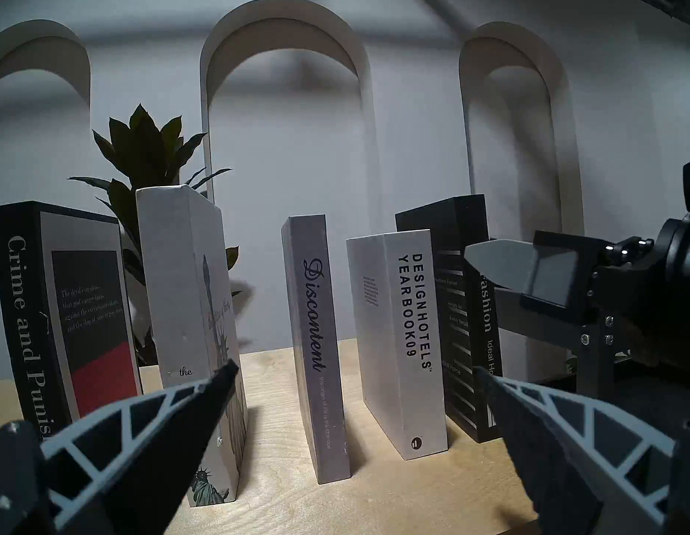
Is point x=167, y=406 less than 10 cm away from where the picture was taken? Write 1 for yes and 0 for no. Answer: 1
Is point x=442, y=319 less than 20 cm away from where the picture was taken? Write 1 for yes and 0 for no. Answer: 0
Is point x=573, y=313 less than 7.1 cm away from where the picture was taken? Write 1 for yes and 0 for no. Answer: 0
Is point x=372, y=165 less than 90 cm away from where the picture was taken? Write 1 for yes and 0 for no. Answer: 0
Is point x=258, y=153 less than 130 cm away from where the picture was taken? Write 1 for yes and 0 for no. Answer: 0
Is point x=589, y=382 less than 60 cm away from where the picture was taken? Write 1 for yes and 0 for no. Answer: 1
